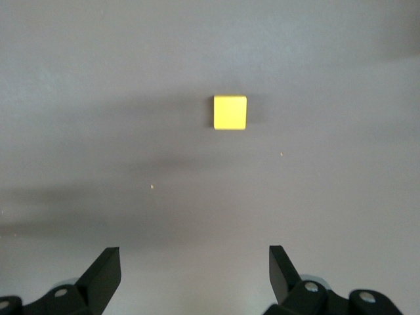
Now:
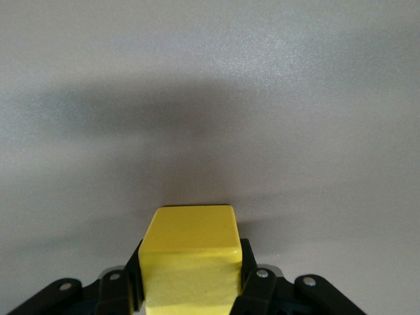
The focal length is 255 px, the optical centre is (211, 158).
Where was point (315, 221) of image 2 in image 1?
[282, 102]
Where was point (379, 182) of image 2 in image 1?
[307, 86]
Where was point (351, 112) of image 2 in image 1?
[295, 58]
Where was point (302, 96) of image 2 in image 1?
[277, 51]
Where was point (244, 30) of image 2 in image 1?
[257, 26]
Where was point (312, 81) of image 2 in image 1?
[281, 45]
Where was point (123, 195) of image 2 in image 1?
[209, 88]
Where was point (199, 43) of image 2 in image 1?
[241, 31]
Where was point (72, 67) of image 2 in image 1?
[196, 38]
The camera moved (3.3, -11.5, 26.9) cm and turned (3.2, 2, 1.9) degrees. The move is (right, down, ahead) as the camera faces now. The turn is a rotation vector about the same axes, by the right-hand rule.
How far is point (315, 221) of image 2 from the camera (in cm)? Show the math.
Same point in image 1: (282, 102)
Lens distortion: small
Corrected for the turn = (282, 102) rotated by (-3.2, -2, -1.9) degrees = (270, 115)
Shift in y = 115 - 221 = -106 px
Pixels from centre = 115 - 158 = -43 px
Depth = (focal length * move down - pixels from centre * move ahead) / shift = (255 * (-11.5) - (-43) * 26.9) / (-106) = (-2932.5 - (-1156.7)) / (-106) = -1775.8 / (-106) = 16.8 cm
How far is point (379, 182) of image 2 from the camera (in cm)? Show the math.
Same point in image 1: (307, 86)
Lens distortion: small
Corrected for the turn = (307, 86) rotated by (-3.2, -2, -1.9) degrees = (294, 99)
Shift in x = 294 - 379 = -85 px
Pixels from centre = 294 - 211 = 83 px
Depth = (focal length * move right - pixels from centre * move ahead) / shift = (255 * 3.3 - 83 * 26.9) / (-85) = (841.5 - 2232.7) / (-85) = -1391.2 / (-85) = 16.4 cm
